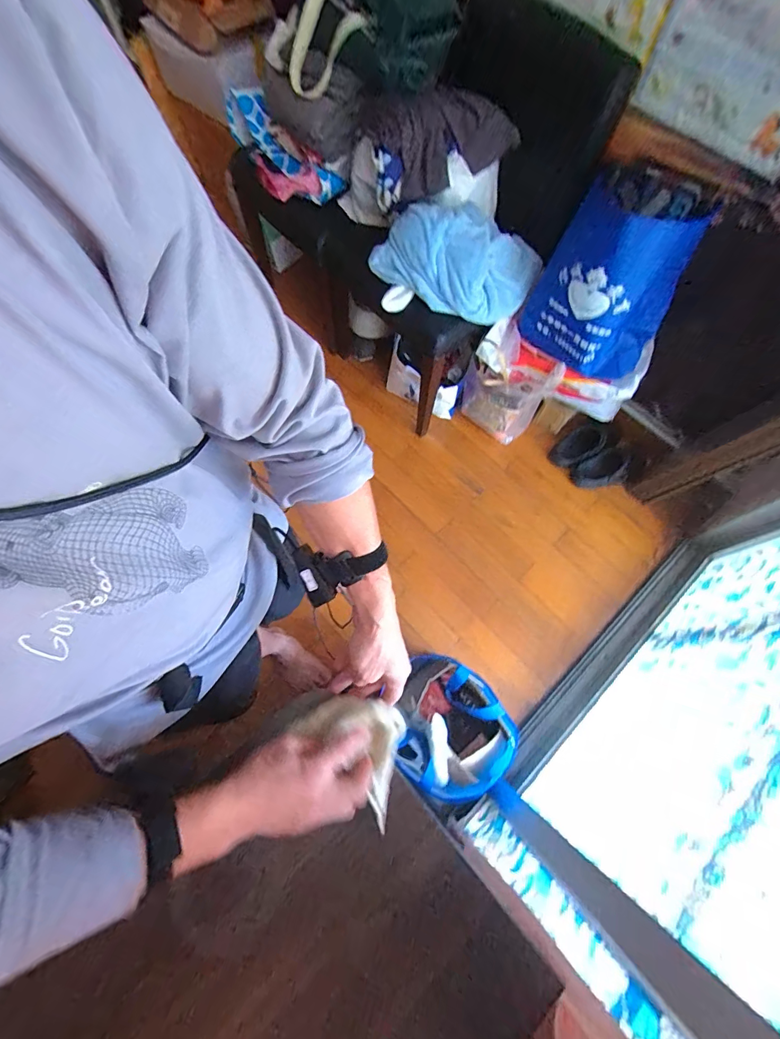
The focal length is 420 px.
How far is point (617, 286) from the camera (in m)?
0.953
